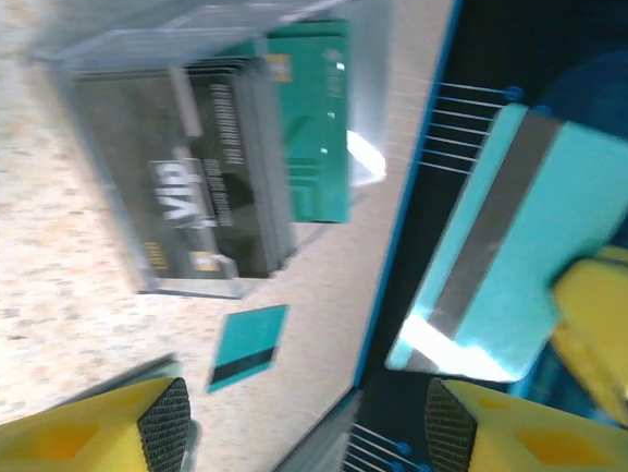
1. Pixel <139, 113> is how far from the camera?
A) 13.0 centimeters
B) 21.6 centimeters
A)
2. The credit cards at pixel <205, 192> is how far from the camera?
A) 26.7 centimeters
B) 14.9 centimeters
B)
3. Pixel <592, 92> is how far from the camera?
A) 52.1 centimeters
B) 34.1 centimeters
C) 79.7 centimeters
A)
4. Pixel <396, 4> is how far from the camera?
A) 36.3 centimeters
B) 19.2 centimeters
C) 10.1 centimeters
A)
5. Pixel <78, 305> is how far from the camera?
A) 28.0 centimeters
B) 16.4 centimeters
B)
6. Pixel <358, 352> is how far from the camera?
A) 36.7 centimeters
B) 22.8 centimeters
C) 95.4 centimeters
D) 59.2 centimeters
D)
